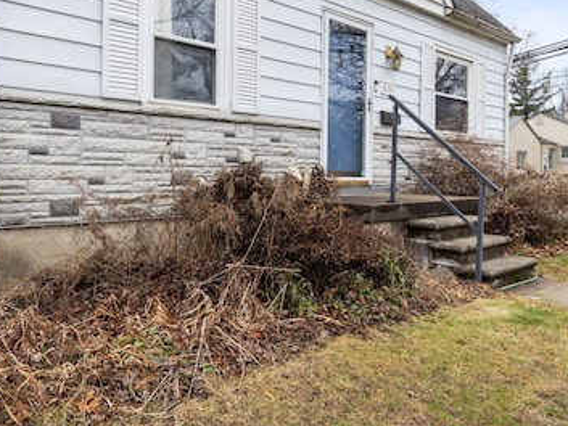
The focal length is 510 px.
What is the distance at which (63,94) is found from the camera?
384 centimetres

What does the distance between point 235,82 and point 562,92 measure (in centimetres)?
4850

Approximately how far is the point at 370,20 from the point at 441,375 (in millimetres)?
4971

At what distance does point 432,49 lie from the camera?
7.42 meters

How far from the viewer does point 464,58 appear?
26.5ft

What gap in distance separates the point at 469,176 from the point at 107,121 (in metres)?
4.91

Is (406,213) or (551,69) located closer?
(406,213)

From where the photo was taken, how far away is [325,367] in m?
2.95

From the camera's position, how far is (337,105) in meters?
6.40

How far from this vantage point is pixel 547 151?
35114 mm

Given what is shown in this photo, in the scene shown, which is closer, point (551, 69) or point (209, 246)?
point (209, 246)

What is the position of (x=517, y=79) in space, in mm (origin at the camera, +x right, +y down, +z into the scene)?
(19692, -11357, 42841)

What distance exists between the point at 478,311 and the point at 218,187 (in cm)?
228

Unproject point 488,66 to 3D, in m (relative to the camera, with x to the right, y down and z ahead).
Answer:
(3.46, -2.50, 8.58)

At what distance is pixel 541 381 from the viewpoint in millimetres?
2805

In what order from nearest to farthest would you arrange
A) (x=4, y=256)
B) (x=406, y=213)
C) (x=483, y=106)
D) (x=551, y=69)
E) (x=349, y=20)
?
(x=4, y=256), (x=406, y=213), (x=349, y=20), (x=483, y=106), (x=551, y=69)

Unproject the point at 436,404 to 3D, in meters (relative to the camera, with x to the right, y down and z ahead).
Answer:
(0.73, 0.91, 2.53)

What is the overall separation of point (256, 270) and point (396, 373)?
1.23 metres

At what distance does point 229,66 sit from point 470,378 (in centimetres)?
347

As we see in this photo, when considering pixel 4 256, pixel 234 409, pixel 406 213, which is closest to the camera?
pixel 234 409

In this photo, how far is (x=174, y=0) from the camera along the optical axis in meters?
4.56

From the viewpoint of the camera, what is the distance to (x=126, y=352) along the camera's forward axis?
9.34 feet

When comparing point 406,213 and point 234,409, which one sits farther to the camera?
point 406,213
